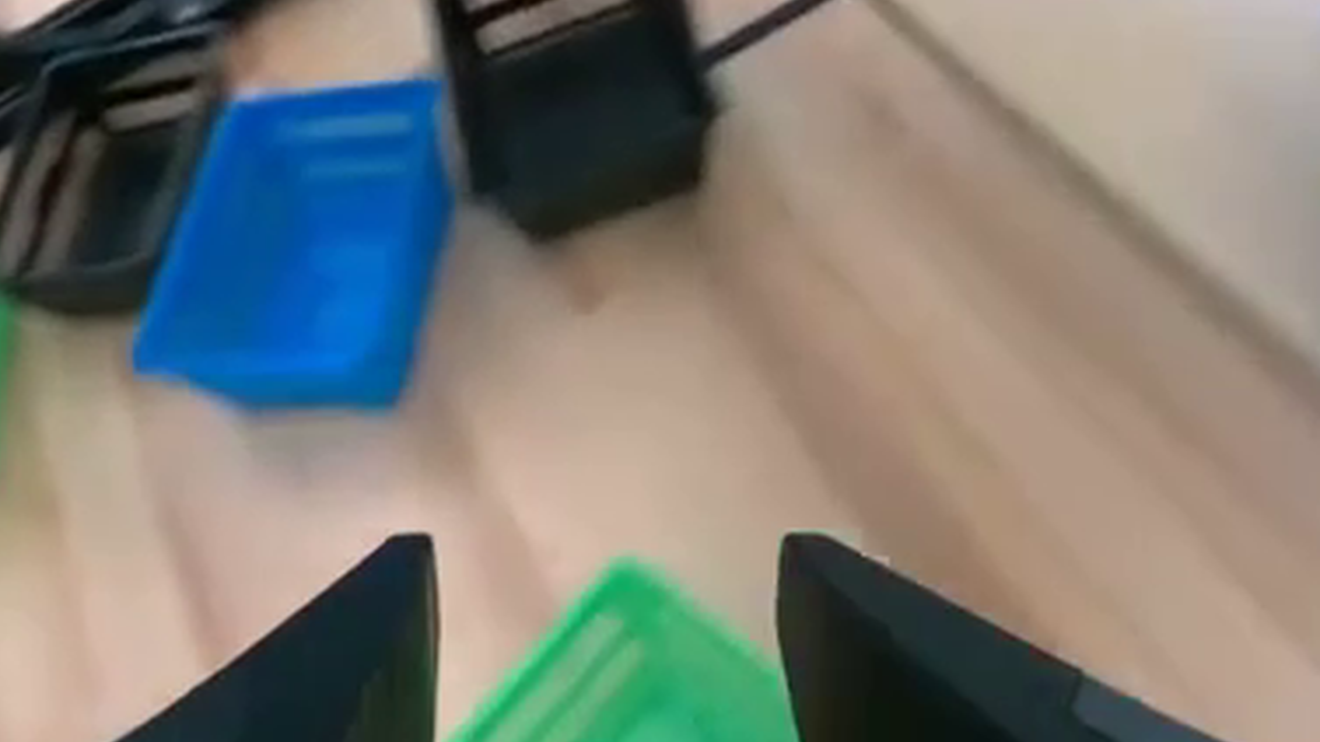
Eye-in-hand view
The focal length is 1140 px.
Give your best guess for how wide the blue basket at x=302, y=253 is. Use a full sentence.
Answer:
The physical width of the blue basket at x=302, y=253 comes out to 11.8 cm.
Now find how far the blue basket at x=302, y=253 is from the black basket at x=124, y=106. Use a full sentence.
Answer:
The estimated distance from the blue basket at x=302, y=253 to the black basket at x=124, y=106 is 18.1 cm.
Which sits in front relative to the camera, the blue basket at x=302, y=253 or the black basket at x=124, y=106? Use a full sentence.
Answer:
Between the black basket at x=124, y=106 and the blue basket at x=302, y=253, the nearer to the camera turns out to be the blue basket.
